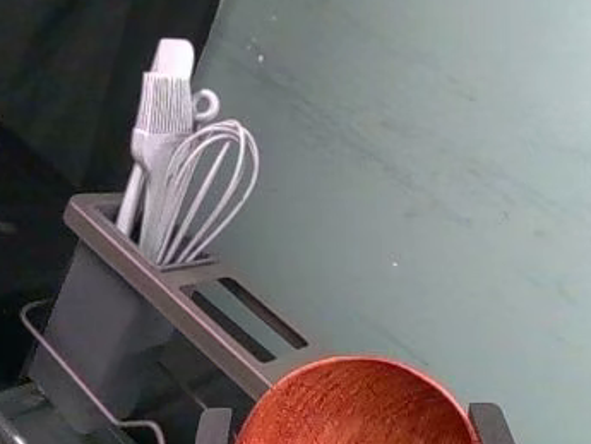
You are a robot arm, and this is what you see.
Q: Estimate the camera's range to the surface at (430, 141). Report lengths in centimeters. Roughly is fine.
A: Close to 86 cm.
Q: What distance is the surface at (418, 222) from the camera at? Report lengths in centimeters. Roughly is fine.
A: Close to 87 cm.
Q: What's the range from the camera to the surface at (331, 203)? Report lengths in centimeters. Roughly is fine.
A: Its depth is about 93 cm.
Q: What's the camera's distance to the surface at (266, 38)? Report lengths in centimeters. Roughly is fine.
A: Around 96 cm.
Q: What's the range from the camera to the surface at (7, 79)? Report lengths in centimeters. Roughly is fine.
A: The surface at (7, 79) sits about 91 cm away.
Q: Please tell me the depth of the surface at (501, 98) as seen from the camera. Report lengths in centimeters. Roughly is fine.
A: It's roughly 81 cm from the lens.
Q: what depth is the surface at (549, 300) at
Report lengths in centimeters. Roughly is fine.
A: Roughly 81 cm from the viewpoint.
